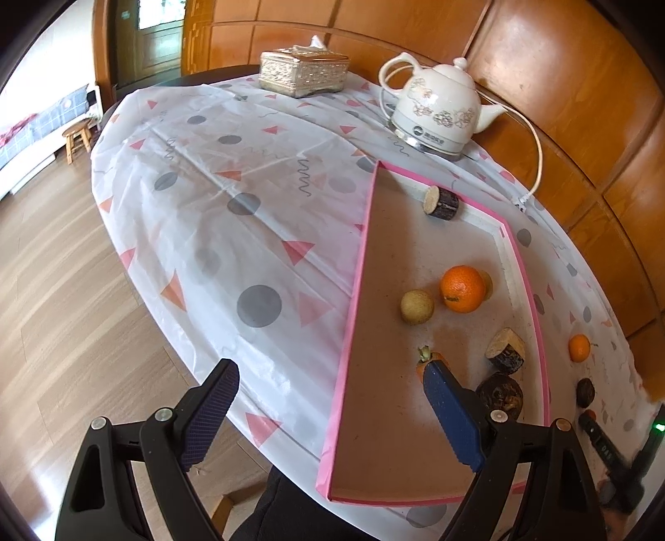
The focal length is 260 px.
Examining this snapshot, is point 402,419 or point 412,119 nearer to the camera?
point 402,419

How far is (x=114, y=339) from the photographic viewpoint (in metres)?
0.55

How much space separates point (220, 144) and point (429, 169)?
0.920 feet

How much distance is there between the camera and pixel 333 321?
0.17 metres

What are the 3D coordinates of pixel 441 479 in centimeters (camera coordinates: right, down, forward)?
(7.6, 13.0, 12.7)

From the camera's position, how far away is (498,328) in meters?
0.21

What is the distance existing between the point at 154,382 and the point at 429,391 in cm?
71.1

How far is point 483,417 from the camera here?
0.218ft

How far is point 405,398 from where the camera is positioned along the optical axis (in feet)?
0.51

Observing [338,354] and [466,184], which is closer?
[338,354]

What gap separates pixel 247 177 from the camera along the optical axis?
0.758 ft

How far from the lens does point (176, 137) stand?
25.3cm

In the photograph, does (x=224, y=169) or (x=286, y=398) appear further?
(x=224, y=169)

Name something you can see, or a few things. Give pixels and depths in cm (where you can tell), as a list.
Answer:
- pear (417,307): 16.9 cm
- carrot (426,358)
- pink-rimmed tray (353,308): 14.9 cm

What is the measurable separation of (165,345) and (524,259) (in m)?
0.83

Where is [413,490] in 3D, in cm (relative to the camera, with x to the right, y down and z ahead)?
(5.3, 13.0, 12.1)

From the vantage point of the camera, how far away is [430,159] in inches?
13.91

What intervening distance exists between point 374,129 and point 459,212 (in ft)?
0.68
